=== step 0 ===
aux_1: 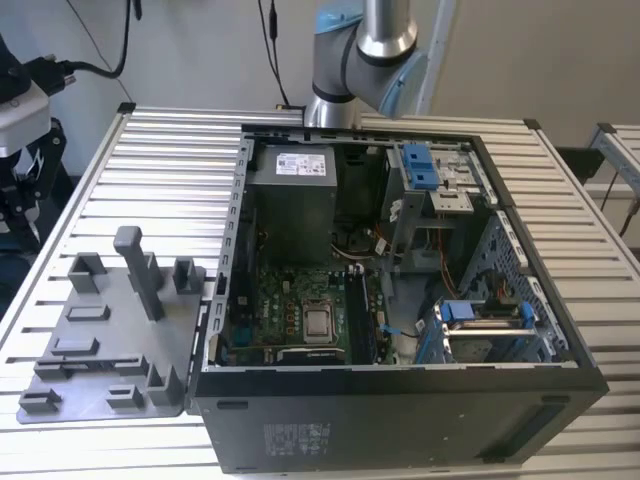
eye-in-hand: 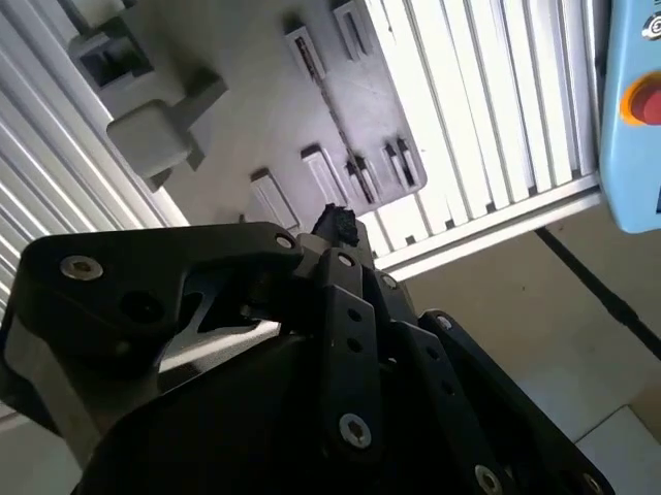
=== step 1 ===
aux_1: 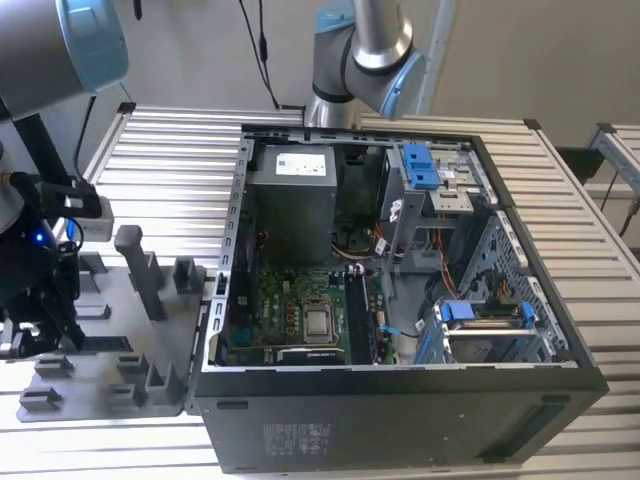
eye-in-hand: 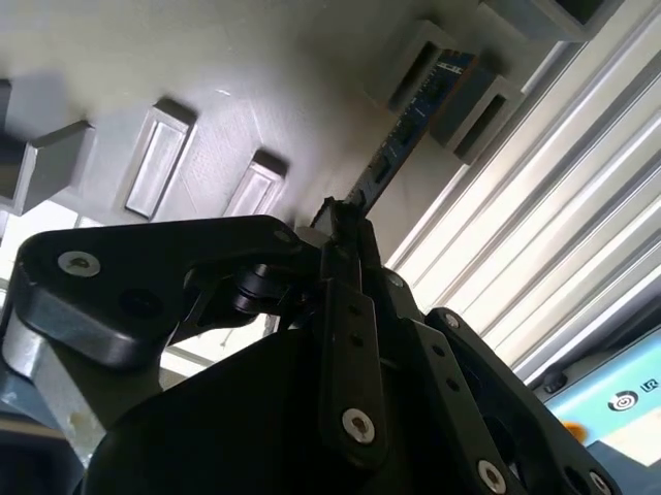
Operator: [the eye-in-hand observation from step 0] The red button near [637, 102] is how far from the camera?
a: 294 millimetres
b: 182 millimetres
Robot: a
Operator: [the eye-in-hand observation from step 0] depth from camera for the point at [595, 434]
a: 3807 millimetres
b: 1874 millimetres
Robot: b
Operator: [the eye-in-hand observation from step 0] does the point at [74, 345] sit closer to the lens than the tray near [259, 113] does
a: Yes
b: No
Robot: a
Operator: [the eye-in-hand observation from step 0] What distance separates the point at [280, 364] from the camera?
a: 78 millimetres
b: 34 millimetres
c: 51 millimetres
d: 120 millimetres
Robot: a
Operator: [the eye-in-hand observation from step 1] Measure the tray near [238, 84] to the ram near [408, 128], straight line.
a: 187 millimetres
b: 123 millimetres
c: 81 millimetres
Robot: c
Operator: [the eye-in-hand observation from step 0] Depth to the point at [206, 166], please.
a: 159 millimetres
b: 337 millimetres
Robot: b
